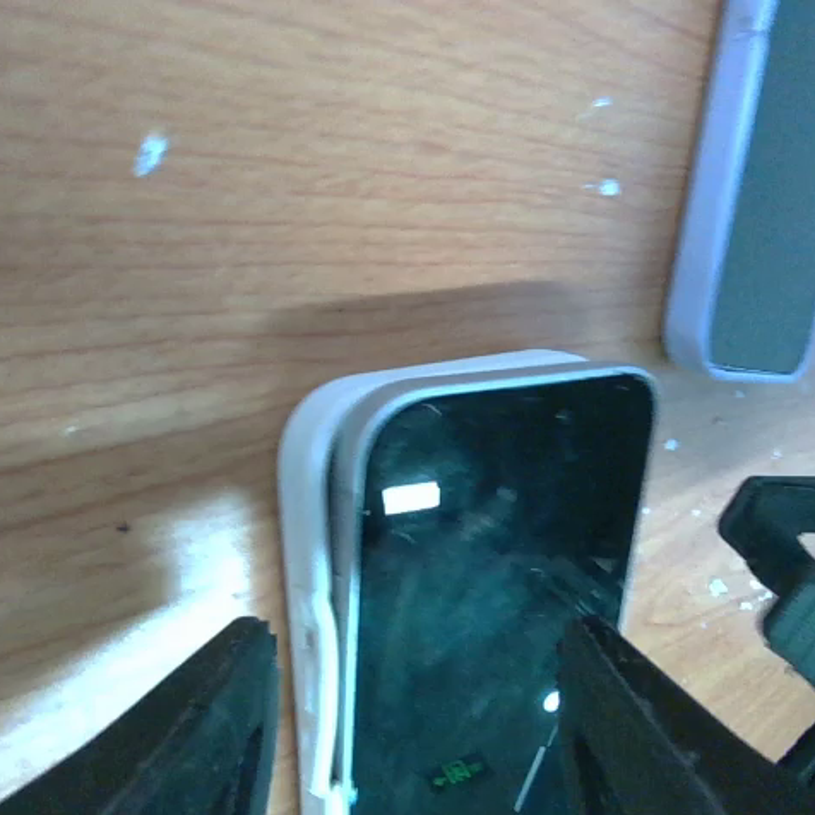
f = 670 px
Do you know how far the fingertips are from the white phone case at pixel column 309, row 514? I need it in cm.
2.7 cm

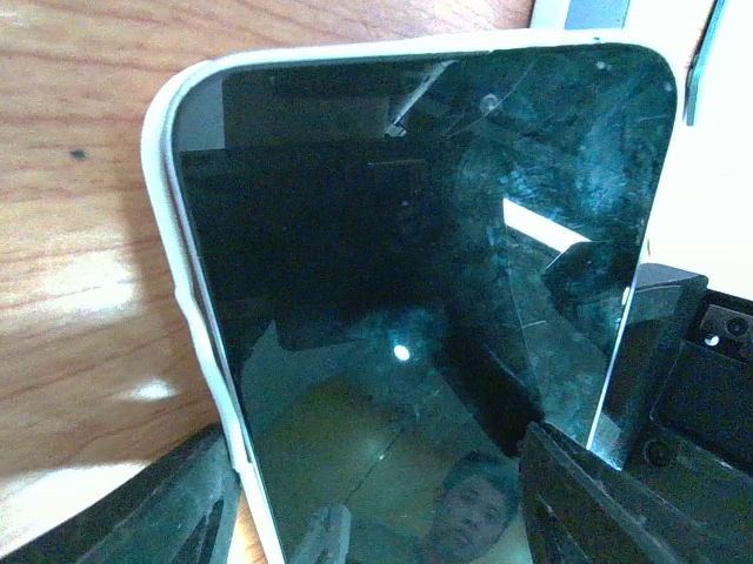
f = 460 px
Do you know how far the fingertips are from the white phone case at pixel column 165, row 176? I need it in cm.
6.6 cm

